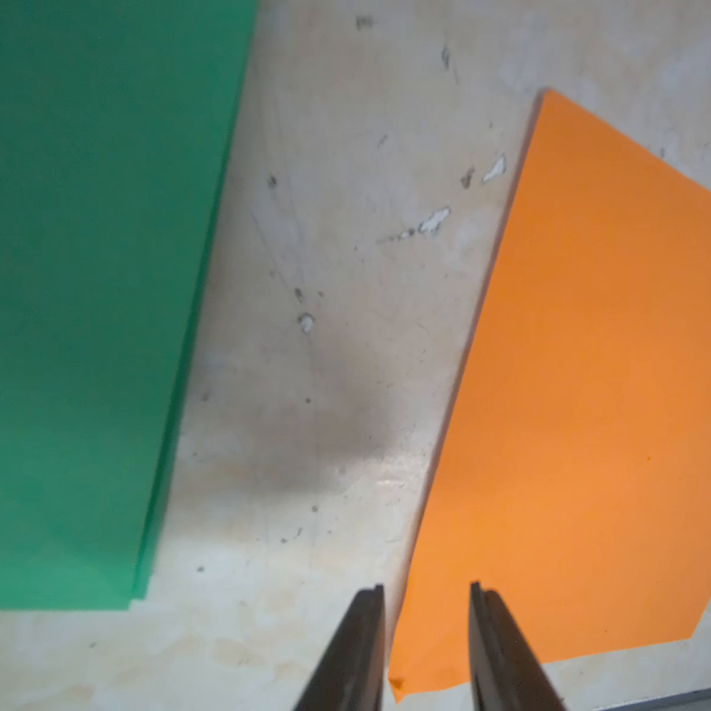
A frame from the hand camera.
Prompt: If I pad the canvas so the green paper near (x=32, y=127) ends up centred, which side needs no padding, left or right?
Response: right

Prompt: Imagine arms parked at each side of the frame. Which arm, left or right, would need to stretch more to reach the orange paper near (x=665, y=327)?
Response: left

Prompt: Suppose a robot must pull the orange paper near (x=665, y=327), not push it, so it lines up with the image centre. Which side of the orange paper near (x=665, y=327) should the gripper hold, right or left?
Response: left

